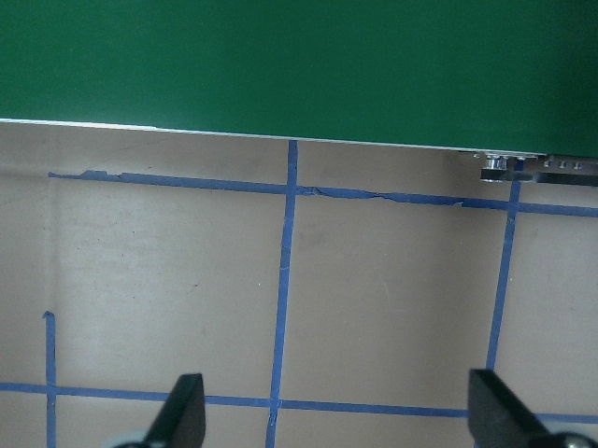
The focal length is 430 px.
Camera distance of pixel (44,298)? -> approximately 462 millimeters
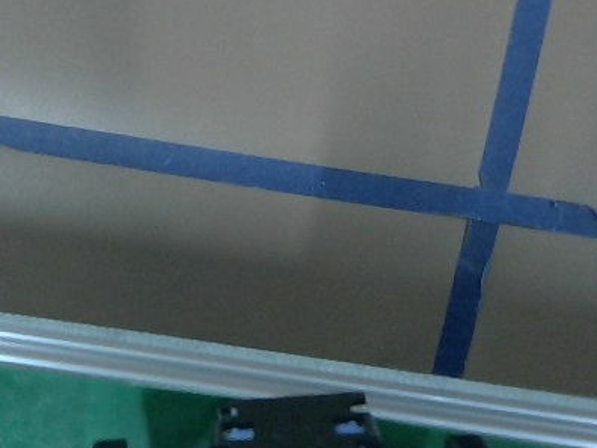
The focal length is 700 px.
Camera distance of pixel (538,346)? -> approximately 235 millimeters
